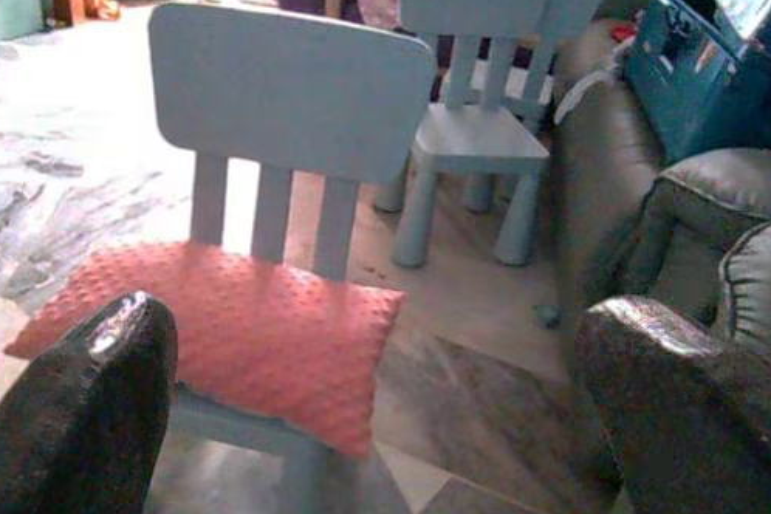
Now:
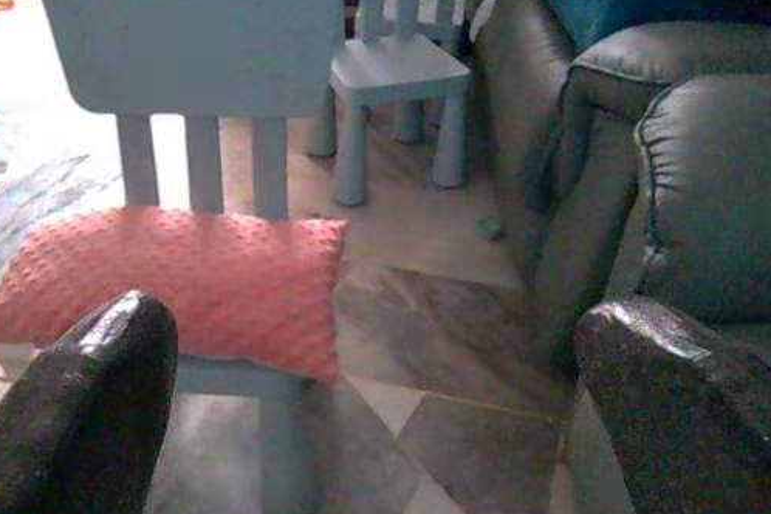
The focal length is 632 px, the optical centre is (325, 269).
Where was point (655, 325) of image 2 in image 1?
on the gripper
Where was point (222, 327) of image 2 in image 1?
[261, 384]
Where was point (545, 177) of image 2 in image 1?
[612, 280]
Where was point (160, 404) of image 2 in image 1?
on the gripper
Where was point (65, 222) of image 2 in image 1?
[129, 248]
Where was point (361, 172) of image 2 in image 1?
[423, 235]
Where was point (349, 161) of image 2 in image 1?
[414, 223]
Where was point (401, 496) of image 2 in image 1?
out of view
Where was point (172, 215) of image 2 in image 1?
[232, 260]
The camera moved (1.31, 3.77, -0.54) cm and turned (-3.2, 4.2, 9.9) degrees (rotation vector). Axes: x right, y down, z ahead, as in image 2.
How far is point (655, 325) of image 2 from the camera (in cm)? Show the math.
In image 1: it moves with the camera, so can't triangulate
Depth by eye ≈ 8.4 cm
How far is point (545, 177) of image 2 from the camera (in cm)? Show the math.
In image 1: (612, 280)
Lens distortion: small
Corrected for the turn = (612, 280) rotated by (3.2, -4.2, -9.9) degrees = (553, 201)
Shift in y = 201 − 177 = 24 px
Pixels from centre = 201 − 269 = -68 px
Depth = (focal length × move down − pixels from centre × move ahead) / shift = (632 × 3.77 − (-68) × (-0.54)) / 24 = (2382.64 − 36.72) / 24 = 2345.92 / 24 = 97.7 cm
